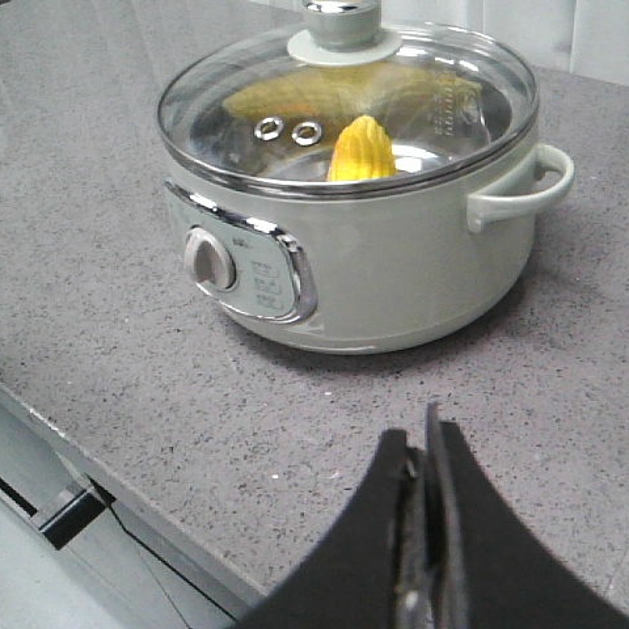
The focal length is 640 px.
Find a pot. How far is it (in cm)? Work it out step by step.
Position in the image: (345, 256)
Endpoints: (184, 253), (536, 97)
Span in pixels = √((536 - 184)² + (253 - 97)²) = 385 px
Real span ≈ 22.5 cm
Distance = focal length × real span / span in pixels = 640 × 22.5 / 385 = 37.4 cm
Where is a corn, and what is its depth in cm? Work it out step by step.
Position in the image: (363, 153)
Endpoints: (334, 148), (391, 148)
Span in pixels = 391 - 334 = 57 px
Real span ≈ 3.8 cm
Distance = focal length × real span / span in pixels = 640 × 3.8 / 57 = 42.7 cm
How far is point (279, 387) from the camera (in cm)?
41.0
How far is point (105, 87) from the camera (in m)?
0.765
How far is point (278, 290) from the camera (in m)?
0.360
